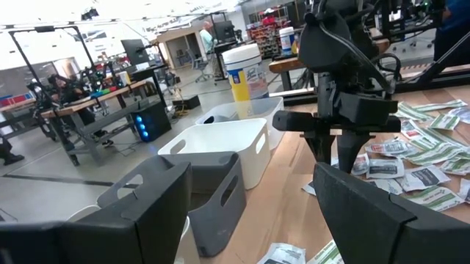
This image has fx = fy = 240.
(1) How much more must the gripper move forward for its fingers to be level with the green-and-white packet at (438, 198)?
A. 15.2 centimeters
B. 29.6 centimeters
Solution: A.
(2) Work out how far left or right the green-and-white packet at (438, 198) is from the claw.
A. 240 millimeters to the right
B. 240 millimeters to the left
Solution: A.
